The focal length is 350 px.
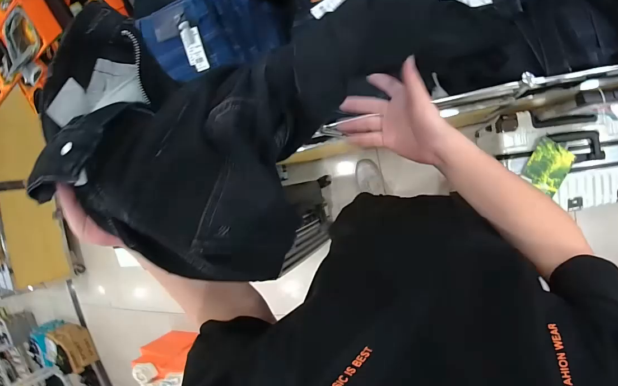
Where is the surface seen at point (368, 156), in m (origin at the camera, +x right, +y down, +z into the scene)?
(0.250, -0.155, 1.446)

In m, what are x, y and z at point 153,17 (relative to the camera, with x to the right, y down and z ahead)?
(-0.323, -0.336, 0.574)

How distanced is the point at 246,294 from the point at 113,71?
0.29 meters

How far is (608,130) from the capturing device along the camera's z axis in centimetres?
60.1

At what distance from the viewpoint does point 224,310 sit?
0.38 meters

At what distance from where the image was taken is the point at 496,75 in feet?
1.62

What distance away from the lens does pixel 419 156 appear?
436 millimetres

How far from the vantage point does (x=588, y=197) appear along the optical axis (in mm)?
640

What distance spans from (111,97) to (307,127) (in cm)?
18.5

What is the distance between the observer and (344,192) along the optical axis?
148.8 cm

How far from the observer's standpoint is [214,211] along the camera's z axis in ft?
0.89

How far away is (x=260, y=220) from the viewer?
0.969 feet

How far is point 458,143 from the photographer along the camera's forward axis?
0.38m

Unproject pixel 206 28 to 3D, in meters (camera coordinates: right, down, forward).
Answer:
(-0.193, -0.289, 0.551)
